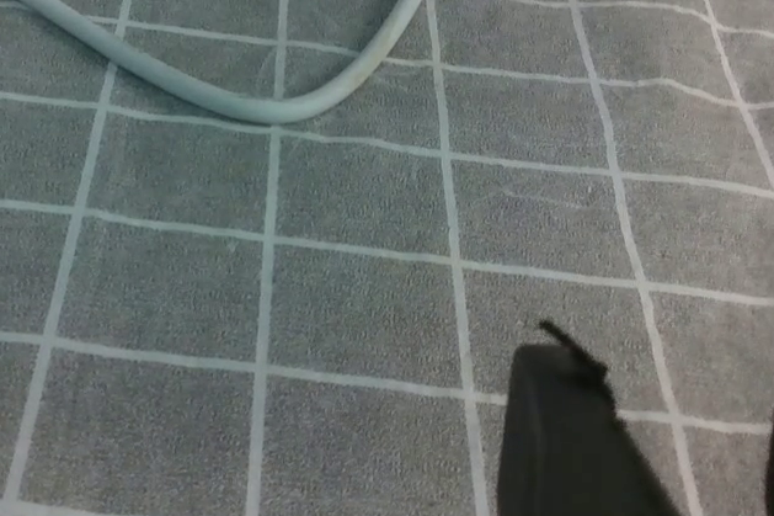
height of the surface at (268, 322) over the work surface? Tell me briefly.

It's 0.0 inches up.

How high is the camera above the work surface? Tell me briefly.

It's 8.3 inches up.

